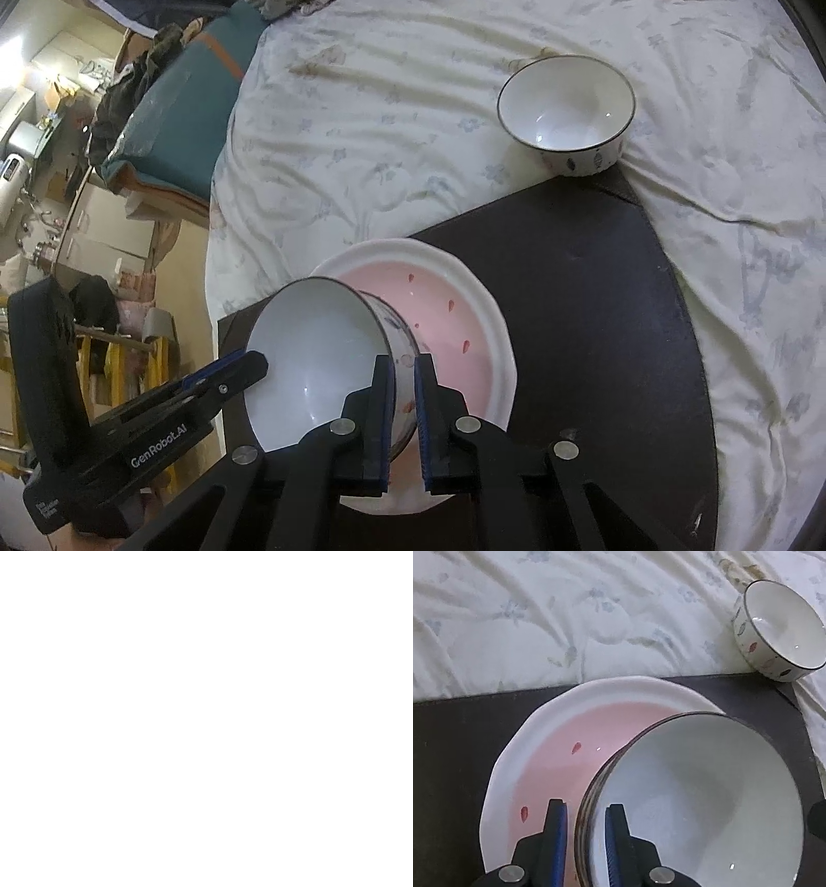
Compared with the plate at 539,751, the small bowl at 785,629 is farther from the lens by 166 mm.
Seen from the camera, the spot at 744,755 lies at a depth of 157 mm.
Of the bed sheet at 529,551 and the spot at 603,707, the one with the larger depth is the bed sheet at 529,551.
Between the spot at 721,819 and the spot at 462,636, the one lying at greater depth is the spot at 462,636.
Comparing the spot at 803,785 with the spot at 443,653, the nearer to the camera is the spot at 443,653.
The distance separating the small bowl at 785,629 and the spot at 803,785 is roughly 186 mm.
